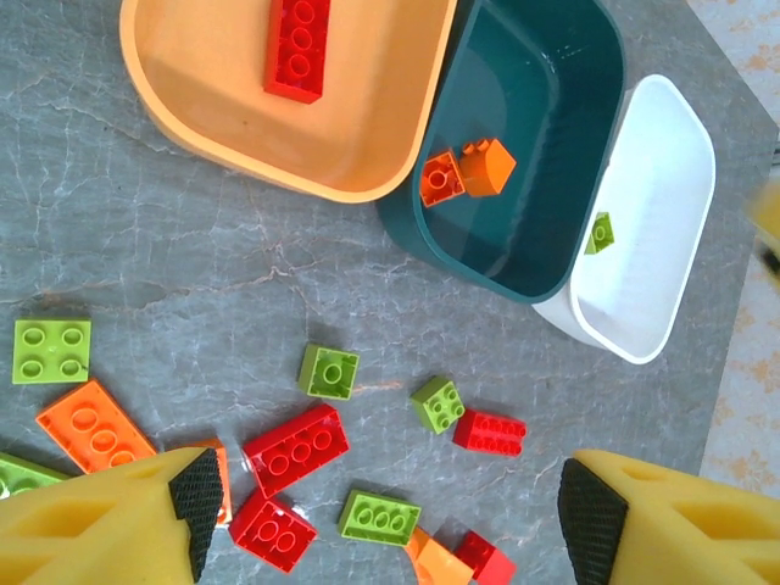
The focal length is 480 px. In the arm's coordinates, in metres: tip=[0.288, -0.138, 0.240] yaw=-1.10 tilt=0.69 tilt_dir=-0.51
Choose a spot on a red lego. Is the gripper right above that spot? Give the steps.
Red lego: pixel (294, 450)
Where the gripper would land: (174, 327)
Error right in the image ≈ 0.065 m
Error up in the image ≈ -0.085 m
Image right, in the arm's axes = (cos(yaw), sin(yaw)) = (cos(-1.10), sin(-1.10)) = (0.454, -0.891)
Image up, in the arm's axes = (-sin(yaw), cos(yaw)) = (0.891, 0.454)
Move = error right · image right + error up · image up = 0.065 · (0.454, -0.891) + (-0.085) · (0.891, 0.454) = (-0.046, -0.097) m
Target = tip + move = (0.288, -0.138) + (-0.046, -0.097) = (0.242, -0.235) m
Distance to move = √((-0.046)² + (-0.097)²) = 0.107 m
Lined up (within 0.02 m)? 0.107 ≥ 0.02, so no
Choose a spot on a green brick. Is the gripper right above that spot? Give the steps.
Green brick: pixel (50, 347)
Where the gripper would land: (174, 327)
Error right in the image ≈ -0.061 m
Error up in the image ≈ -0.001 m
Image right, in the arm's axes = (cos(yaw), sin(yaw)) = (cos(-1.10), sin(-1.10)) = (0.454, -0.891)
Image up, in the arm's axes = (-sin(yaw), cos(yaw)) = (0.891, 0.454)
Move = error right · image right + error up · image up = -0.061 · (0.454, -0.891) + (-0.001) · (0.891, 0.454) = (-0.029, 0.054) m
Target = tip + move = (0.288, -0.138) + (-0.029, 0.054) = (0.259, -0.084) m
Distance to move = √((-0.029)² + 0.054²) = 0.061 m
Lined up (within 0.02 m)? 0.061 ≥ 0.02, so no
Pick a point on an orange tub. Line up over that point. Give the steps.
Orange tub: pixel (347, 146)
Where the gripper would land: (174, 327)
Error right in the image ≈ 0.116 m
Error up in the image ≈ 0.116 m
Image right, in the arm's axes = (cos(yaw), sin(yaw)) = (cos(-1.10), sin(-1.10)) = (0.454, -0.891)
Image up, in the arm's axes = (-sin(yaw), cos(yaw)) = (0.891, 0.454)
Move = error right · image right + error up · image up = 0.116 · (0.454, -0.891) + 0.116 · (0.891, 0.454) = (0.156, -0.051) m
Target = tip + move = (0.288, -0.138) + (0.156, -0.051) = (0.444, -0.189) m
Distance to move = √(0.156² + (-0.051)²) = 0.164 m
Lined up to begin with (within 0.02 m)? 0.164 ≥ 0.02, so no
